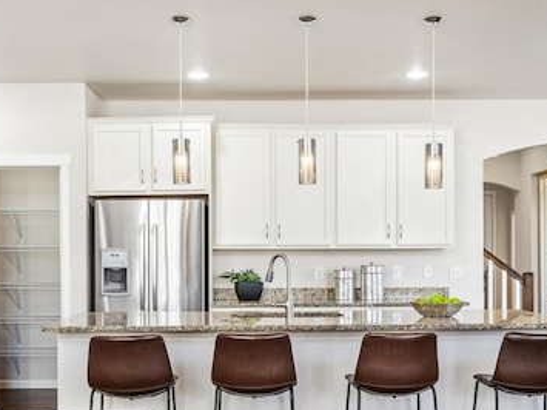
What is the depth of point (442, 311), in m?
3.906
